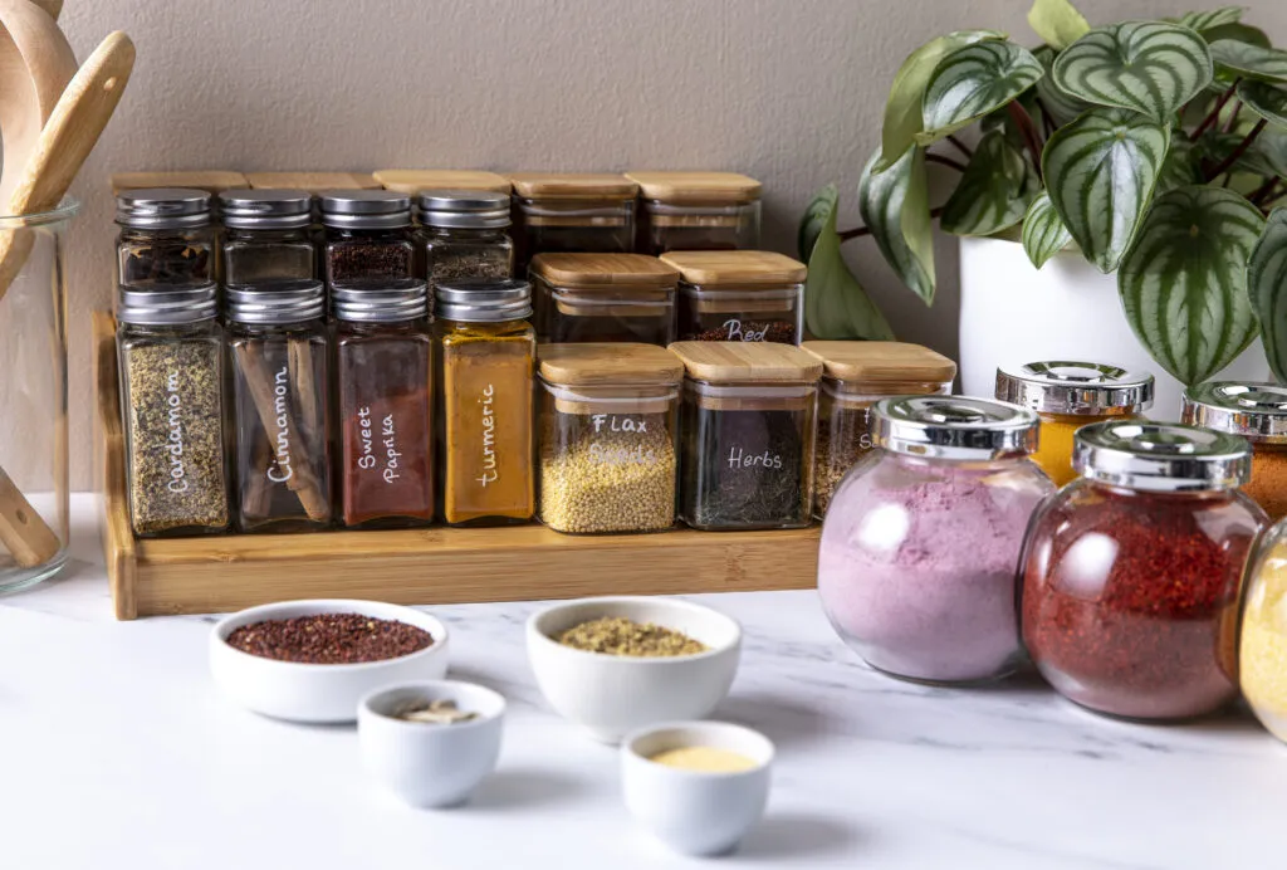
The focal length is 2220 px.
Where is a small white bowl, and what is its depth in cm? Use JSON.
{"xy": [318, 678], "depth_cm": 83.2}
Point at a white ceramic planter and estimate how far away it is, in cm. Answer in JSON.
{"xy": [1056, 321], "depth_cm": 108.9}
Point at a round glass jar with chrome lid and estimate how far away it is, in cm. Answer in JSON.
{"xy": [1141, 570], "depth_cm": 84.2}
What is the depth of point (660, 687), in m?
0.817
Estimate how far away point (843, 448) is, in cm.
102.4
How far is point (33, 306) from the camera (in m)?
0.988
